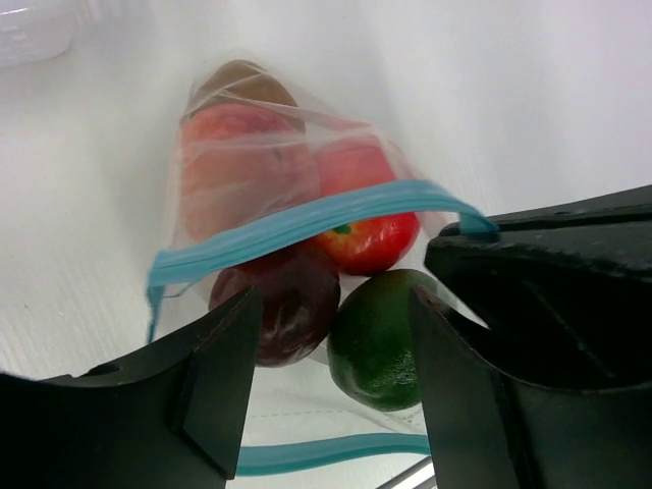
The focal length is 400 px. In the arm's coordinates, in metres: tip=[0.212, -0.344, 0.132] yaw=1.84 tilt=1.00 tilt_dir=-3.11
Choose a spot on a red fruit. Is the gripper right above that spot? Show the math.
Red fruit: pixel (297, 280)
Going straight down, the gripper lands at: (315, 294)
Gap right in the image ≈ -0.008 m
Gap up in the image ≈ 0.006 m
Image right, in the arm's axes = (cos(yaw), sin(yaw)) = (cos(1.84), sin(1.84)) = (-0.266, 0.964)
Image up, in the arm's axes = (-sin(yaw), cos(yaw)) = (-0.964, -0.266)
Move = gap right × image right + gap up × image up = -0.008 × (-0.266, 0.964) + 0.006 × (-0.964, -0.266) = (-0.004, -0.009) m
Goal = tip + move = (0.212, -0.344) + (-0.004, -0.009) = (0.208, -0.353) m
Distance to move = √((-0.004)² + (-0.009)²) = 0.010 m
Lined up (within 0.02 m)? 0.010 < 0.02, so yes
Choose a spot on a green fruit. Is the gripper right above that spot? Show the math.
Green fruit: pixel (370, 340)
Going straight down, the gripper lands at: (315, 294)
Gap right in the image ≈ 0.024 m
Gap up in the image ≈ -0.020 m
Image right, in the arm's axes = (cos(yaw), sin(yaw)) = (cos(1.84), sin(1.84)) = (-0.266, 0.964)
Image up, in the arm's axes = (-sin(yaw), cos(yaw)) = (-0.964, -0.266)
Move = gap right × image right + gap up × image up = 0.024 × (-0.266, 0.964) + (-0.020) × (-0.964, -0.266) = (0.013, 0.028) m
Goal = tip + move = (0.212, -0.344) + (0.013, 0.028) = (0.225, -0.316) m
Distance to move = √(0.013² + 0.028²) = 0.031 m
Lined up (within 0.02 m)? 0.031 ≥ 0.02, so no
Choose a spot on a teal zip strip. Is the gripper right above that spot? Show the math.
Teal zip strip: pixel (277, 458)
Going straight down, the gripper lands at: (315, 294)
Gap right in the image ≈ 0.004 m
Gap up in the image ≈ -0.109 m
Image right, in the arm's axes = (cos(yaw), sin(yaw)) = (cos(1.84), sin(1.84)) = (-0.266, 0.964)
Image up, in the arm's axes = (-sin(yaw), cos(yaw)) = (-0.964, -0.266)
Move = gap right × image right + gap up × image up = 0.004 × (-0.266, 0.964) + (-0.109) × (-0.964, -0.266) = (0.104, 0.033) m
Goal = tip + move = (0.212, -0.344) + (0.104, 0.033) = (0.316, -0.311) m
Distance to move = √(0.104² + 0.033²) = 0.109 m
Lined up (within 0.02 m)? 0.109 ≥ 0.02, so no
